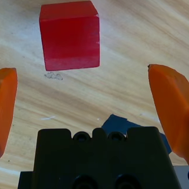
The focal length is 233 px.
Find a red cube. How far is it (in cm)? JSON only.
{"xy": [70, 36], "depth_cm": 15.8}
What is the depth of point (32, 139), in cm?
25.9
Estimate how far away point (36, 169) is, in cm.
6.6
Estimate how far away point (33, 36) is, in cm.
20.0
